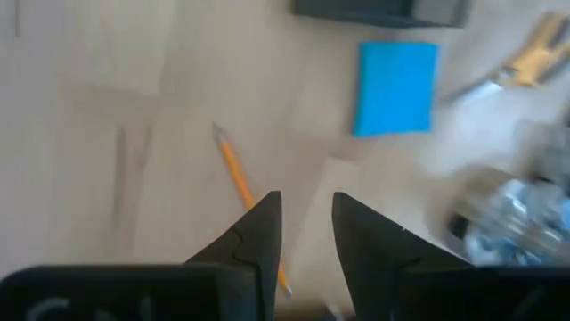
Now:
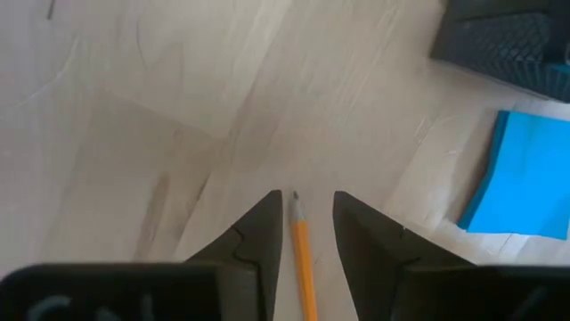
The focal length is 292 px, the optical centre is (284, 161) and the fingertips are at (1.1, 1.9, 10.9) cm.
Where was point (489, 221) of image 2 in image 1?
[371, 127]
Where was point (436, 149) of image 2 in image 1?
[315, 76]
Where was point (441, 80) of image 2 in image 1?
[306, 30]
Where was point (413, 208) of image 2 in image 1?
[313, 126]
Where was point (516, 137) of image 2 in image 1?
[377, 63]
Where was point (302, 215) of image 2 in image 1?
[225, 141]
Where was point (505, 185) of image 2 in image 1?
[376, 99]
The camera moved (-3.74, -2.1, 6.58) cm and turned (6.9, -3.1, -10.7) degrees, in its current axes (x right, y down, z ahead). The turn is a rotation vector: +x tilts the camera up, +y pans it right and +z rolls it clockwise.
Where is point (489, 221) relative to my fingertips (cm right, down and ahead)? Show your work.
Match in image 1: (371, 127)
Lens distortion: small
With the camera's turn undone = (371, 127) rotated by (-6.9, 3.1, 10.7) degrees = (390, 180)
Shift in x = 390 − 489 = -99 px
Pixels from centre = 390 − 284 = 106 px
Depth = (focal length × move right − pixels from centre × move ahead) ÷ shift = (292 × (-3.74) − 106 × 6.58) ÷ (-99) = (-1092.08 − 697.48) ÷ (-99) = -1789.56 ÷ (-99) = 18.1 cm
Right of the camera ≈ 12.9 cm
Down from the camera ≈ 3.8 cm
From the fingertips = (right, down, depth) − fingertips = (12.9, 3.8, 18.1) − (1.1, 1.9, 10.9) = (11.8, 1.9, 7.2) cm
Between the fingers? no
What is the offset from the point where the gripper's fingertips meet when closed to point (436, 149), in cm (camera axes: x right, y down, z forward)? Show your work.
Match in image 1: (315, 76)
Lens distortion: small
With the camera's turn undone = (315, 76) rotated by (-6.9, 3.1, 10.7) degrees = (342, 121)
Shift in x = 342 − 436 = -94 px
Pixels from centre = 342 − 284 = 58 px
Depth = (focal length × move right − pixels from centre × move ahead) ÷ shift = (292 × (-3.74) − 58 × 6.58) ÷ (-94) = (-1092.08 − 381.64) ÷ (-94) = -1473.72 ÷ (-94) = 15.7 cm
Right of the camera = (x − centre x) × depth ÷ focal length = (436 − 284) × 15.7 ÷ 292 = 8.2 cm
Down from the camera = (y − centre y) × depth ÷ focal length = (149 − 161) × 15.7 ÷ 292 = -0.6 cm
From the fingertips = (right, down, depth) − fingertips = (8.2, -0.6, 15.7) − (1.1, 1.9, 10.9) = (7.1, -2.5, 4.8) cm
Between the fingers? no
